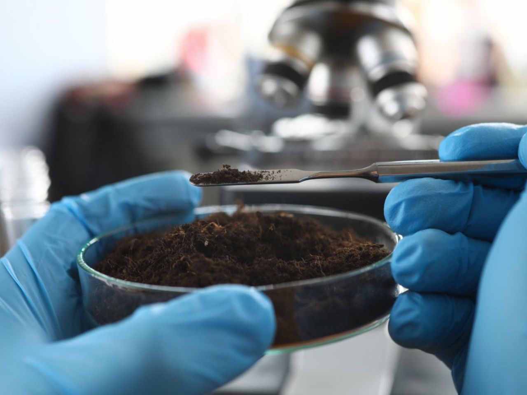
depth of the glass petri dish (cm): 18.6
depth of the soil clump at (x=238, y=251) (cm): 21.1
depth of the surface at (x=145, y=186) (cm): 27.4
depth of the surface at (x=182, y=240) (cm): 21.2
depth of the surface at (x=8, y=331) (cm): 20.4
depth of the surface at (x=219, y=265) (cm): 20.0
